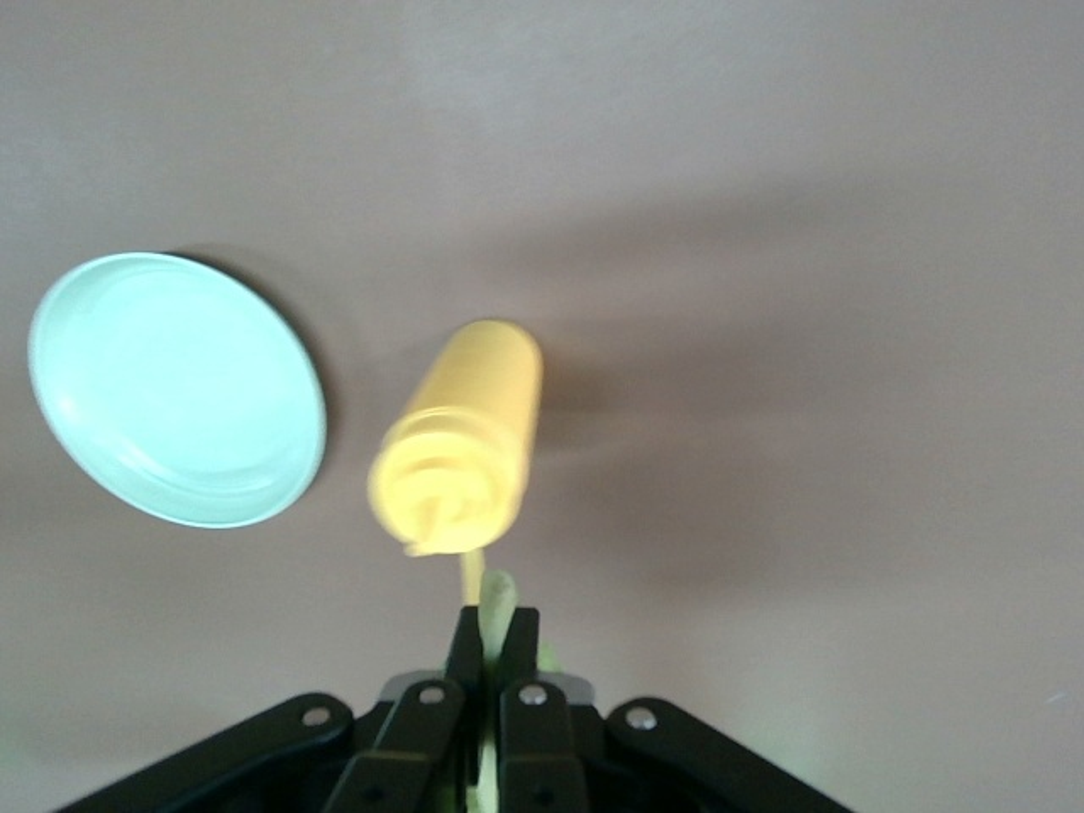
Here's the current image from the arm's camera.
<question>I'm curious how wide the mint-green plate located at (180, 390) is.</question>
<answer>20.1 centimetres</answer>
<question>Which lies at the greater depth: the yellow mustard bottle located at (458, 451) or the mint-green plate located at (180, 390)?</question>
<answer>the mint-green plate</answer>
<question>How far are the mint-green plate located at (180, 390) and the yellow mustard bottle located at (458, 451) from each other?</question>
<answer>28.8 centimetres</answer>
